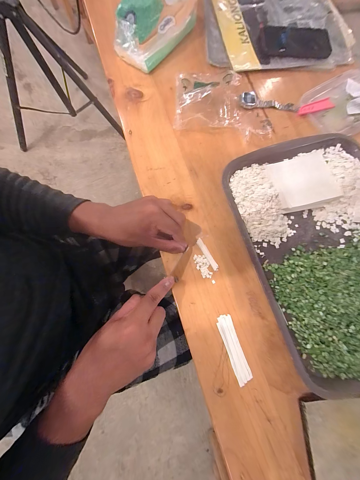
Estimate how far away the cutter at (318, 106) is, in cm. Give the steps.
Edge pixels: (297, 112), (332, 102)
True span parallel to the image plane: about 7.9 cm
Span in the image = sqrt((332 - 297)^2 + (112 - 102)^2) = 36 px
Focal length: about 170 px
Distance = focal length * true span / span in the image = 170 * 7.9 / 36 = 37.3 cm
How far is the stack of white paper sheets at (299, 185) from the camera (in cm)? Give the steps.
Edge pixels: (281, 209), (338, 184)
True span parallel to the image plane: about 11.7 cm
Span in the image = sqrt((338 - 281)^2 + (209 - 184)^2) = 62 px
Distance = focal length * true span / span in the image = 170 * 11.7 / 62 = 32.1 cm
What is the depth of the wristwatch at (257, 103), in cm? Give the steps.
Edge pixels: (239, 101), (295, 105)
True span parallel to the image plane: about 12.1 cm
Span in the image = sqrt((295 - 239)^2 + (105 - 101)^2) = 56 px
Distance = focal length * true span / span in the image = 170 * 12.1 / 56 = 36.7 cm
